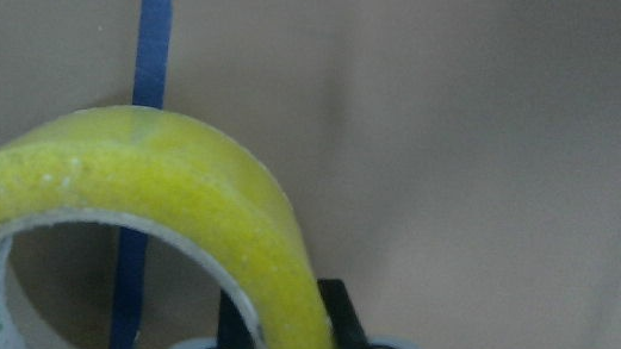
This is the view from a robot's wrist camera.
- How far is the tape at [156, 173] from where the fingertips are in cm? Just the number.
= 7.2
